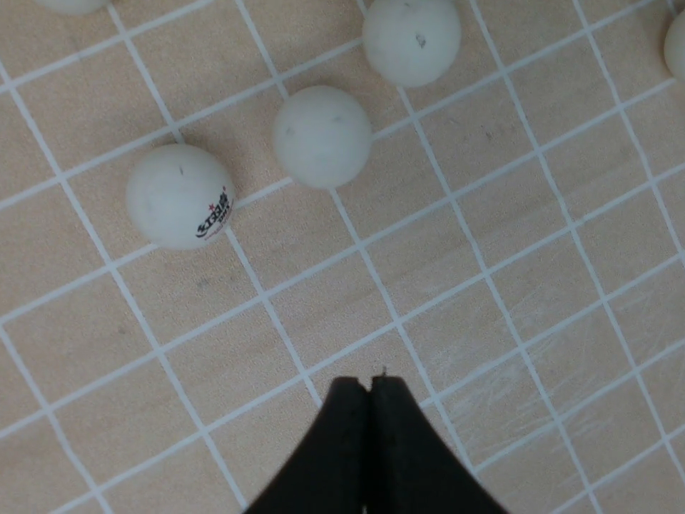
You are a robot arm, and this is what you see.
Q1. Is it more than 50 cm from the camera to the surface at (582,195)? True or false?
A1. False.

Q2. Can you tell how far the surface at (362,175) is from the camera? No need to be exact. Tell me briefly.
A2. It's roughly 28 cm from the lens.

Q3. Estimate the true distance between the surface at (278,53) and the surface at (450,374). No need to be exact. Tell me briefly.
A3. Looks like 16 cm.

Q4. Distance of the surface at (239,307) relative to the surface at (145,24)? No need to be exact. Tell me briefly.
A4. Roughly 12 cm in a straight line.

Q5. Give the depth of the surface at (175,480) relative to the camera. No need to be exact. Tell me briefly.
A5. It's roughly 27 cm from the lens.

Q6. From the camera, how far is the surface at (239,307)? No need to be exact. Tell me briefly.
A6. Estimated at 27 cm.

